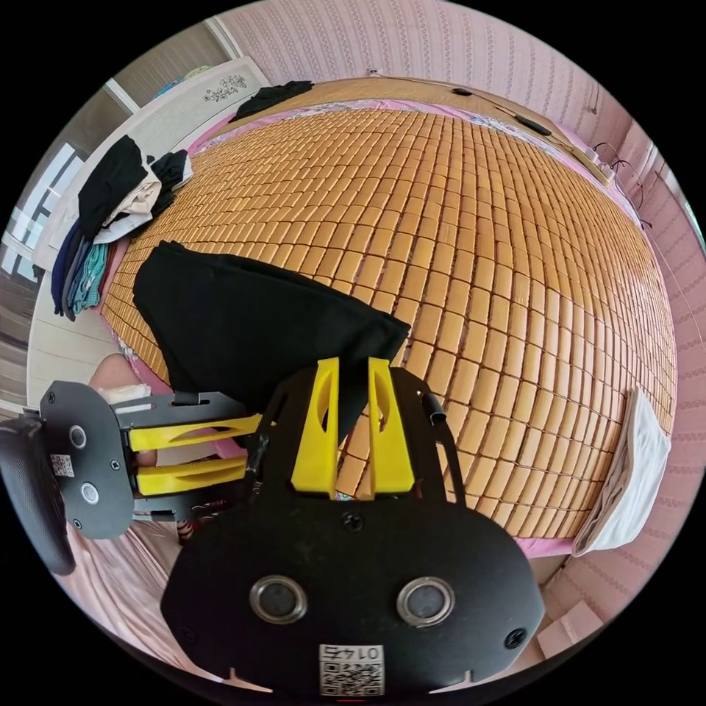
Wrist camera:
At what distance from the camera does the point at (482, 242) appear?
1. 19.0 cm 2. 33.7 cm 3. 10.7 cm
1. 19.0 cm
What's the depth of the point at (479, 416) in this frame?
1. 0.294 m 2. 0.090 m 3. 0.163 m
3. 0.163 m
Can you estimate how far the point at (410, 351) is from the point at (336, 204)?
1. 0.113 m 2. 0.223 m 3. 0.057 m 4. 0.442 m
2. 0.223 m
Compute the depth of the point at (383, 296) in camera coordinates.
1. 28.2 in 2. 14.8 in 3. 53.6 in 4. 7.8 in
4. 7.8 in
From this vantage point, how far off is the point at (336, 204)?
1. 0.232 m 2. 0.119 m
1. 0.232 m
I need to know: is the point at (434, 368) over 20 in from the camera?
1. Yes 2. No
2. No
